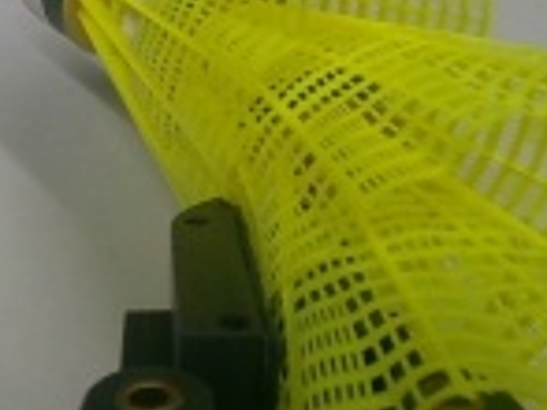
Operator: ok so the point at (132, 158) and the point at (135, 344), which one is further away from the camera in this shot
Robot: point at (132, 158)
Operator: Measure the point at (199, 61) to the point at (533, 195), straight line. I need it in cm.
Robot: 5.8
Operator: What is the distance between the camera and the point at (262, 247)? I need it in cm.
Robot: 9.0
